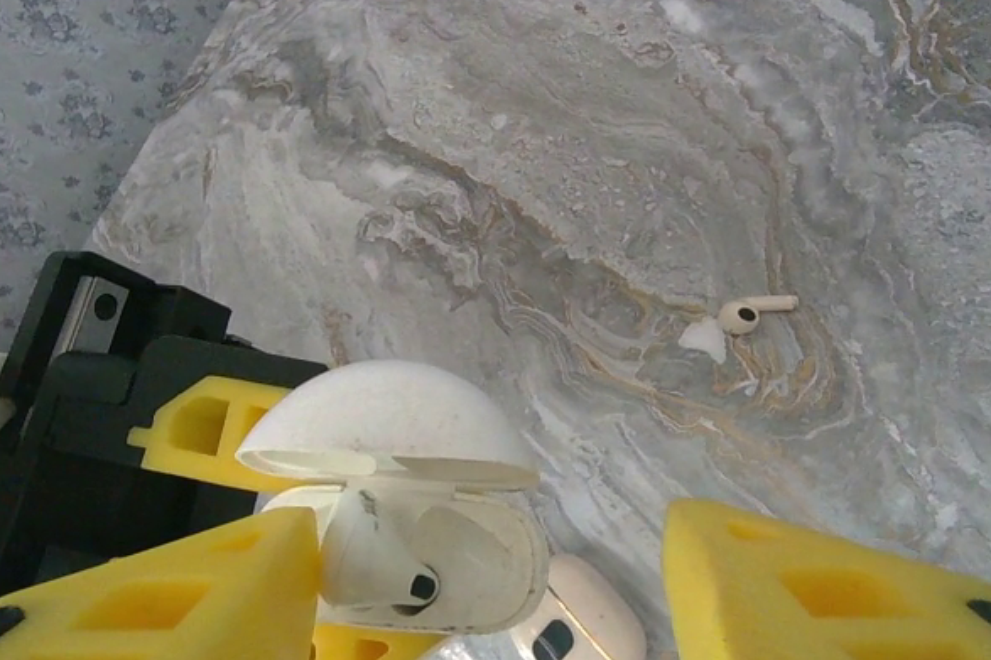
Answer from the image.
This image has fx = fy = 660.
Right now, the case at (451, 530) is 1.1 cm from the gripper tips.
